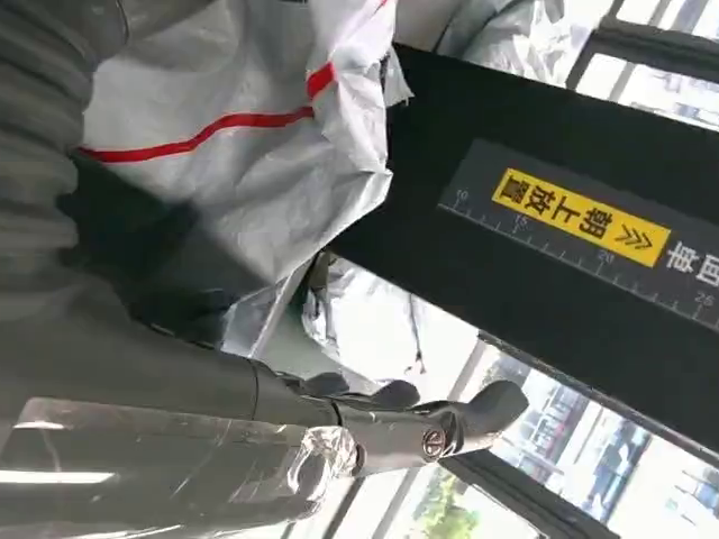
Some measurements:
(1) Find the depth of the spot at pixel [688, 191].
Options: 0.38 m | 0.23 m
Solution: 0.23 m
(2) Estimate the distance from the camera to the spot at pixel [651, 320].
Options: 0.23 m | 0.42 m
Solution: 0.23 m
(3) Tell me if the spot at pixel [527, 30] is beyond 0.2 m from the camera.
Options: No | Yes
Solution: Yes
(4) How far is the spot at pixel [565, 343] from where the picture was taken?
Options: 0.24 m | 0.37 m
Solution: 0.24 m
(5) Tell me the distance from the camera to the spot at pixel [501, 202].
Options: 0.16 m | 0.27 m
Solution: 0.27 m
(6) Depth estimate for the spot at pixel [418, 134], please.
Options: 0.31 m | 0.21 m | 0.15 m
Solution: 0.31 m
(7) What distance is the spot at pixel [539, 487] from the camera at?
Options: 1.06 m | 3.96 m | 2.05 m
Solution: 2.05 m
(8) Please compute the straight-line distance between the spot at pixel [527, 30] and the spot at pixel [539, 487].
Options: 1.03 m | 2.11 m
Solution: 2.11 m
